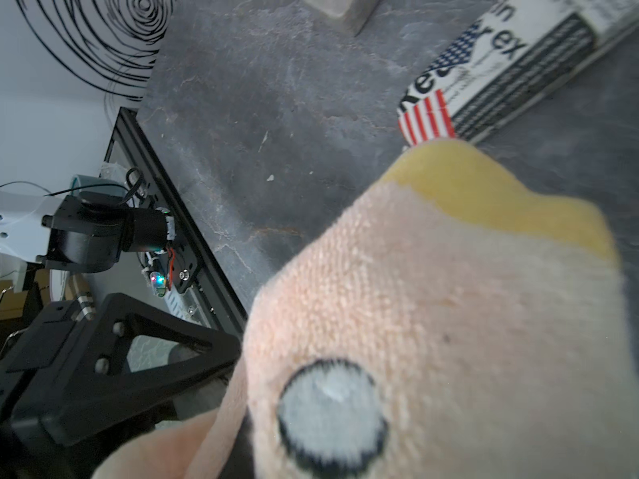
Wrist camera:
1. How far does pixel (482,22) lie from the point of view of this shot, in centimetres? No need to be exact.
18
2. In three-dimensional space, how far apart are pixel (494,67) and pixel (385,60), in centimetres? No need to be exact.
10
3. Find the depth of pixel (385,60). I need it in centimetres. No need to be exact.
24
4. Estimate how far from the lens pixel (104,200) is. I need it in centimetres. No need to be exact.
31
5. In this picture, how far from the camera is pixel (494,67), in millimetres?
173
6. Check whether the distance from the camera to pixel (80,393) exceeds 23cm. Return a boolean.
false
